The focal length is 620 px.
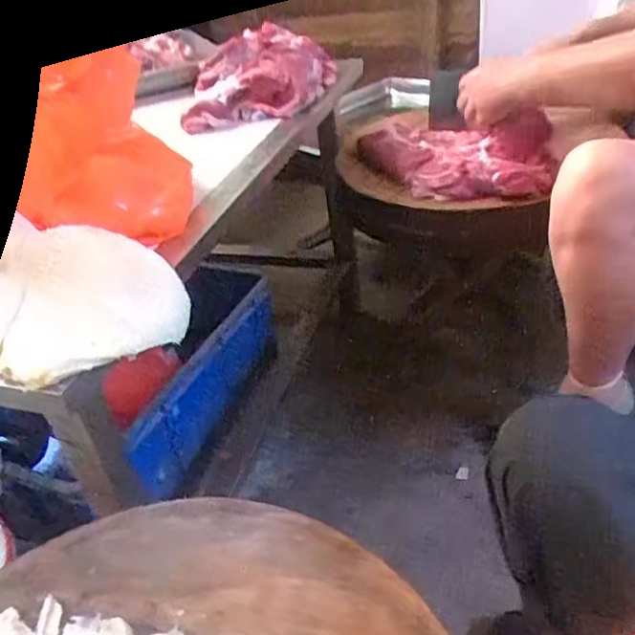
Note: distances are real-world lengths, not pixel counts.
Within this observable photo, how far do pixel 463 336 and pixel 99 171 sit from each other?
0.71m

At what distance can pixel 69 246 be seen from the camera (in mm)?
510

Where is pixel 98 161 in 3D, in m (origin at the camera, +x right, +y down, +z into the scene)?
(-0.214, -0.152, 0.607)

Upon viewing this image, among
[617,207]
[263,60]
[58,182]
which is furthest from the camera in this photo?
[263,60]

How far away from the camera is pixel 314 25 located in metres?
1.64

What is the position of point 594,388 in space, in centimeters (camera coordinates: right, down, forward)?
(41.3, 10.6, 93.0)

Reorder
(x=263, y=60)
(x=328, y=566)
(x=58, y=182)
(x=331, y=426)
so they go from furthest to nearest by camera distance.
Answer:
(x=331, y=426), (x=263, y=60), (x=58, y=182), (x=328, y=566)

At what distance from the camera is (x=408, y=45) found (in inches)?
60.62

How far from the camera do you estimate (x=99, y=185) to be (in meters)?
0.60

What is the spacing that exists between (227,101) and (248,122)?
0.04m

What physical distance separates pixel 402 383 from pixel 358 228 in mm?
295

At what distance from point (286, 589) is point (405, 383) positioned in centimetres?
67.9

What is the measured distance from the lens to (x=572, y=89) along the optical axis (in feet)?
2.53

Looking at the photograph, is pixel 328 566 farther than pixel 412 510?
No

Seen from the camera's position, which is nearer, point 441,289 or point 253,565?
point 253,565

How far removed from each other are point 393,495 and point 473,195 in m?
0.50

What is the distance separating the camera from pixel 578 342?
867mm

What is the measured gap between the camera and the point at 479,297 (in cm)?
105.2

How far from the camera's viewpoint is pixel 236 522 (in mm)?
544

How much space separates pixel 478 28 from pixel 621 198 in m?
0.78

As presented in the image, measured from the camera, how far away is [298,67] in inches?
33.94

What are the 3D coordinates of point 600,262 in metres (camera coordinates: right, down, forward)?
(0.333, -0.065, 0.735)

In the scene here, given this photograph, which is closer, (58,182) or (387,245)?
(58,182)
